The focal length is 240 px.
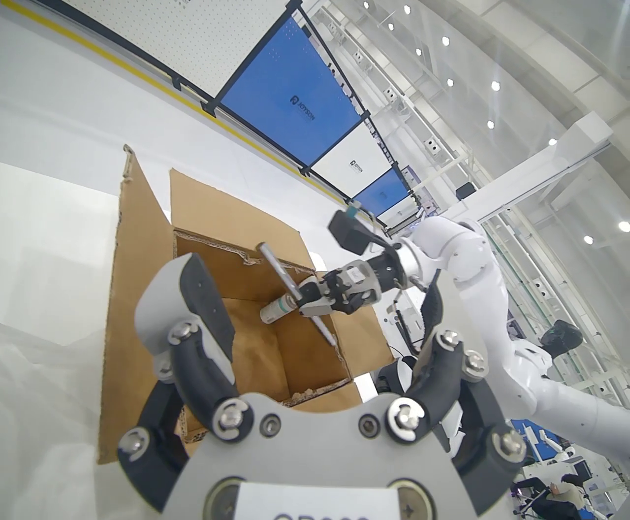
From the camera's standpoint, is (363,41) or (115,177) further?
(363,41)

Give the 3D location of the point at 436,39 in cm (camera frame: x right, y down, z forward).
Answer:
(265.8, -500.3, 493.6)

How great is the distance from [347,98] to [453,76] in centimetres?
462.5

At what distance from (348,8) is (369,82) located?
1.84 meters

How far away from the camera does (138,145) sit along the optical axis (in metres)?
1.32

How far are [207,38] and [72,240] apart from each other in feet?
7.19

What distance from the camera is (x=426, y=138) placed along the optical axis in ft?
19.07

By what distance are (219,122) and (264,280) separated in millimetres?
2309

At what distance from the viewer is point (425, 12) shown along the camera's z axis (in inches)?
185.09

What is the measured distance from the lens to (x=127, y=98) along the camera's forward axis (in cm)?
141.5

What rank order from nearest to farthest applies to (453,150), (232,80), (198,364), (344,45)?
(198,364), (232,80), (344,45), (453,150)

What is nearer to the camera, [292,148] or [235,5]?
[235,5]

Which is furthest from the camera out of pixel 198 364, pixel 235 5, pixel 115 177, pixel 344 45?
pixel 344 45

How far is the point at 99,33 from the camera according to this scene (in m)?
1.39

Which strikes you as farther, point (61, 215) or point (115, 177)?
point (115, 177)

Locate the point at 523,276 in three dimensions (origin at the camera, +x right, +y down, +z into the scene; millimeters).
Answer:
(5060, 412, 5601)

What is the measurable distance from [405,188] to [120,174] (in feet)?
14.45

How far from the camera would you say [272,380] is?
478mm

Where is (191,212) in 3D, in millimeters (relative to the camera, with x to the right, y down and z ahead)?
(-181, -68, 330)

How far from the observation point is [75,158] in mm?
1004

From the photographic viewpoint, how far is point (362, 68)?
4.99m

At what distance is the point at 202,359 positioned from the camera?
7.4 cm

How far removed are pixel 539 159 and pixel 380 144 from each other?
3.30 meters
